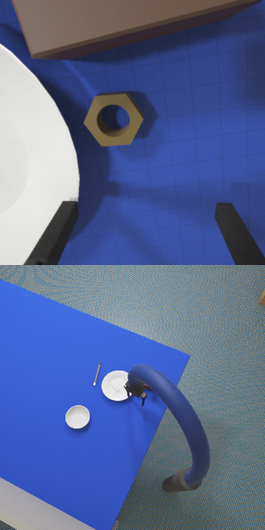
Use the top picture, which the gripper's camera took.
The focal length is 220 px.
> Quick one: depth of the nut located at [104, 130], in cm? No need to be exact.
The camera is 12 cm from the nut located at [104, 130].
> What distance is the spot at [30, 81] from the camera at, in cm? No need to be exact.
About 10 cm.
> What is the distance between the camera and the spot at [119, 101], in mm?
Around 107 mm.
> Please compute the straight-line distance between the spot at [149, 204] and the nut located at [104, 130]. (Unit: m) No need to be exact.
Approximately 0.06 m.
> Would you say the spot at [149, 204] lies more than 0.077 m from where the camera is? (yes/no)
Yes.
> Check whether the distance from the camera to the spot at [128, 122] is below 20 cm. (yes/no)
Yes.
